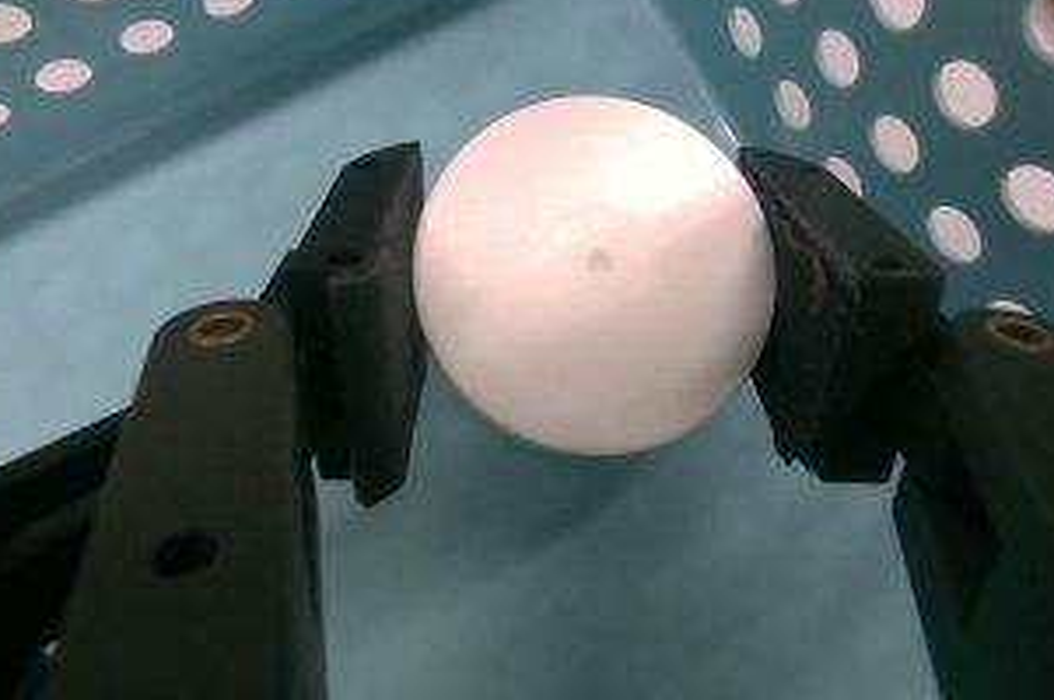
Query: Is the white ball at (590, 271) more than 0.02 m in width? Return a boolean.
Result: True
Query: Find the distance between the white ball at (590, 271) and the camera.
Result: 8.3 cm.
